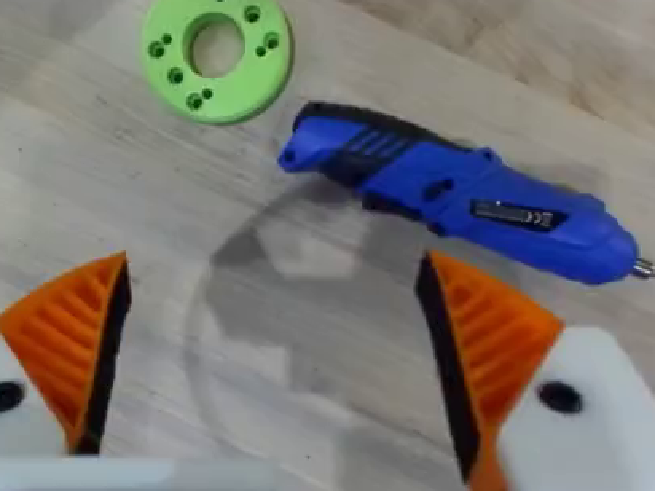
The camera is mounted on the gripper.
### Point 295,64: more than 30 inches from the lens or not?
No.

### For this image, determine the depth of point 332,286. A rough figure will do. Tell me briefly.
Point 332,286 sits 15 inches from the camera.

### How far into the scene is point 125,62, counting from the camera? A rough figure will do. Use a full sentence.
Relative to the camera, point 125,62 sits at a depth of 14 inches.

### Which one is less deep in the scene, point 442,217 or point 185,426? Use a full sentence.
Between point 185,426 and point 442,217, the nearer to the camera turns out to be point 442,217.

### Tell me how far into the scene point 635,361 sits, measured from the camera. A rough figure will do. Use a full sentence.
From the look of it, point 635,361 is 15 inches from the camera.

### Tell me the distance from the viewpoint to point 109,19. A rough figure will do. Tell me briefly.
The distance from the camera to point 109,19 is 14 inches.

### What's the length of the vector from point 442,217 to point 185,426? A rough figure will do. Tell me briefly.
The distance separating point 442,217 and point 185,426 is roughly 8 inches.

